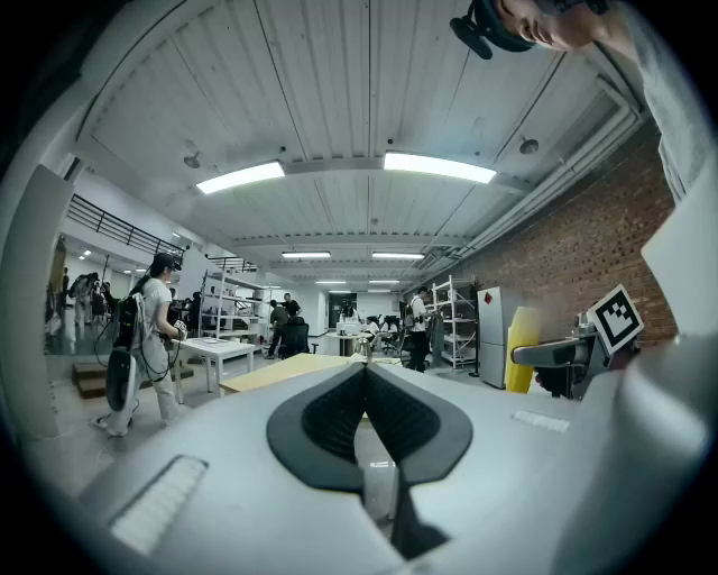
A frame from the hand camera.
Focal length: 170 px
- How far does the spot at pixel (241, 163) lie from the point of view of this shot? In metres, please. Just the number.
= 1.522
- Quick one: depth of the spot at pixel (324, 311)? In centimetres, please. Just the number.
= 534.2
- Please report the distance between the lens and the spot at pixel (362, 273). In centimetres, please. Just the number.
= 495.6
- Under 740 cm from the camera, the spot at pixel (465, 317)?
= yep
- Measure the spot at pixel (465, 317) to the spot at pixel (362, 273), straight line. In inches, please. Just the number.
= 117.0
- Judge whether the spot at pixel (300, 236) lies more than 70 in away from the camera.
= yep
